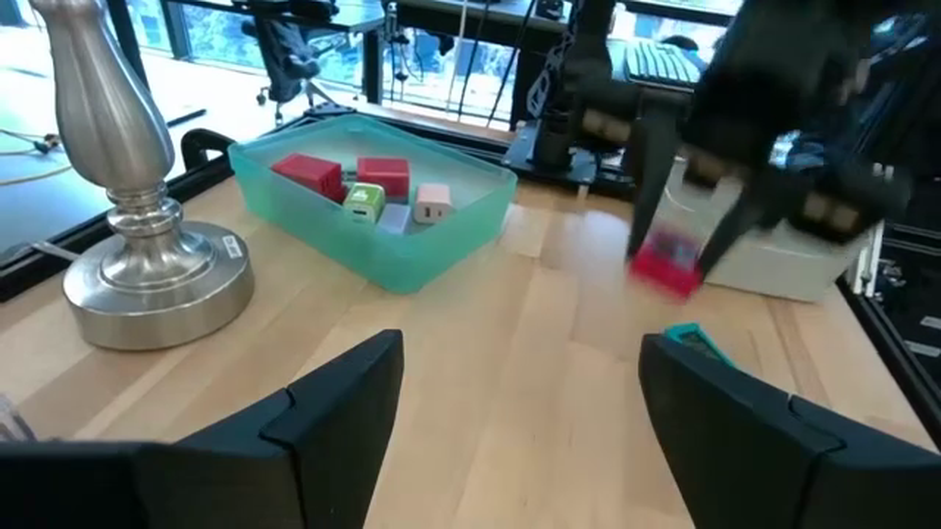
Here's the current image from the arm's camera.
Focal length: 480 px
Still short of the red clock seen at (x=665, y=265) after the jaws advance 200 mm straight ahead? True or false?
false
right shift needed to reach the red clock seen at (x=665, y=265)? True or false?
true
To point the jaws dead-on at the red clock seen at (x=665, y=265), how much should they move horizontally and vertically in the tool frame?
89 mm to the right; 27 mm down
